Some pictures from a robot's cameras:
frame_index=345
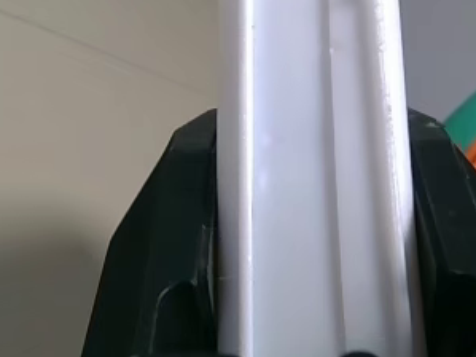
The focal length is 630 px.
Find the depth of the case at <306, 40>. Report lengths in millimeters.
About 94 millimetres
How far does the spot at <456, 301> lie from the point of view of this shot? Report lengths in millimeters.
About 78 millimetres
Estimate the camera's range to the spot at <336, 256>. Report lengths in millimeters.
About 86 millimetres
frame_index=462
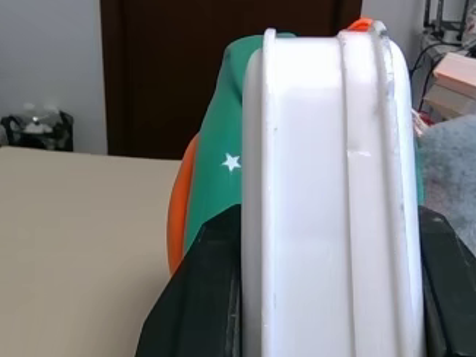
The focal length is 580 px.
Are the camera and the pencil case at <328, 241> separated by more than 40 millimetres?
Yes
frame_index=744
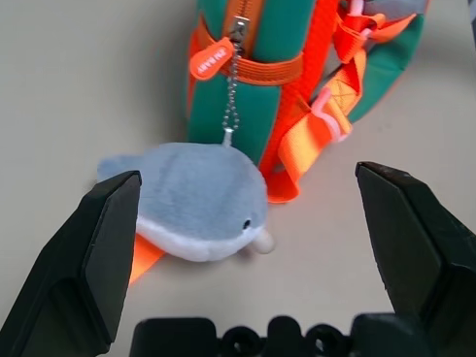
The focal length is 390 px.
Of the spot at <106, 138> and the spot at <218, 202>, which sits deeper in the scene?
The spot at <106, 138>
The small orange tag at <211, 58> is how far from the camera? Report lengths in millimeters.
About 195 millimetres
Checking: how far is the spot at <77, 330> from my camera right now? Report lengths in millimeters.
About 81 millimetres
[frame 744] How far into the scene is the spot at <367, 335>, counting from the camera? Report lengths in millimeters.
About 65 millimetres
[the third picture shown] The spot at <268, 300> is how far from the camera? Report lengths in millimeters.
About 224 millimetres
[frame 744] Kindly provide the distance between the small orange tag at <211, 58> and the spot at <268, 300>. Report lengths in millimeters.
About 139 millimetres
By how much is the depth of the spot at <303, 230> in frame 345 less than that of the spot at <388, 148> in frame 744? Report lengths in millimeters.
246 millimetres
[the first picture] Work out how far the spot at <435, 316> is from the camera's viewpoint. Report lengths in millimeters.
About 81 millimetres
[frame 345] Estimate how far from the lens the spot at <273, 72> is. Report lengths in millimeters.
About 93 millimetres
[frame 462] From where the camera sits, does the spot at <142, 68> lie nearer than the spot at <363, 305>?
No
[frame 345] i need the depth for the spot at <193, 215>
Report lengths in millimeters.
About 88 millimetres
